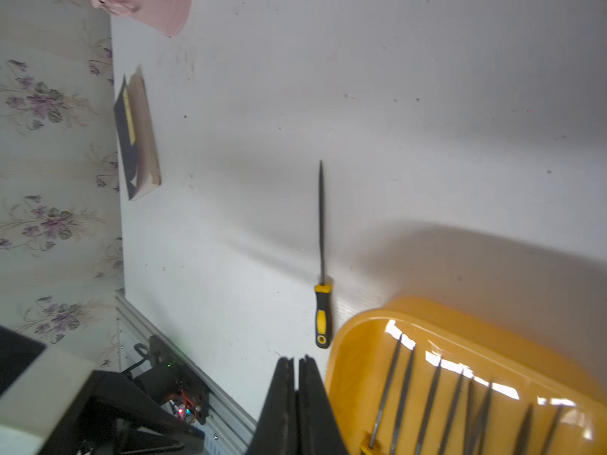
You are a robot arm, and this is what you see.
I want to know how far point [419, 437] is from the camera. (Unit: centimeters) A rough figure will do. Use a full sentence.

The depth of point [419, 437] is 22 cm.

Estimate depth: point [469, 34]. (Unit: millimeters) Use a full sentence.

Point [469, 34] sits 179 mm from the camera.

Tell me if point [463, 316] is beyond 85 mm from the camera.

Yes

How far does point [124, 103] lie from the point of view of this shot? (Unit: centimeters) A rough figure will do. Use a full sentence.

From the lens, point [124, 103] is about 45 cm away.

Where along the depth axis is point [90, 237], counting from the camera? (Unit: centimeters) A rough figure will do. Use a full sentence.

The distance from the camera to point [90, 237] is 58 cm.

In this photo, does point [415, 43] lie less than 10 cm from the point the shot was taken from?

No

